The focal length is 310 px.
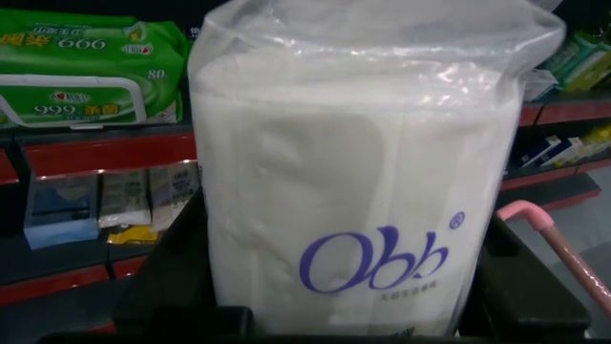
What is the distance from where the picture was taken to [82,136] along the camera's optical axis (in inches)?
13.32

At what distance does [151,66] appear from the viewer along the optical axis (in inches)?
11.61

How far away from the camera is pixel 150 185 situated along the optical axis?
71.4 centimetres

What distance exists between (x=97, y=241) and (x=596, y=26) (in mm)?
1090

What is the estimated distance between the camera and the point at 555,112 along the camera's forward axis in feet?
2.067

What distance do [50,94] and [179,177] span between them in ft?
1.415

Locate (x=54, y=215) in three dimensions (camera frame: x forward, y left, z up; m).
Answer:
(0.623, 0.487, -0.085)

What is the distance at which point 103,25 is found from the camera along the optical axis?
30.1 centimetres

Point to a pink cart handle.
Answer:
(553,243)

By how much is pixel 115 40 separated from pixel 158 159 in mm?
136

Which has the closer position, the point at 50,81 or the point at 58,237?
the point at 50,81

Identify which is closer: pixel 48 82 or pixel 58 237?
pixel 48 82

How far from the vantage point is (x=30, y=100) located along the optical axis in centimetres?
28.3

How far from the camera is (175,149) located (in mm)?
379

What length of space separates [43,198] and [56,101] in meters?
0.463

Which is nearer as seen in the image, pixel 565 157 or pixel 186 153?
pixel 186 153

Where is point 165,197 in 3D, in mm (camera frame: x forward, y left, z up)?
(691, 298, -55)

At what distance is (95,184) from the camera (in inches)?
26.70
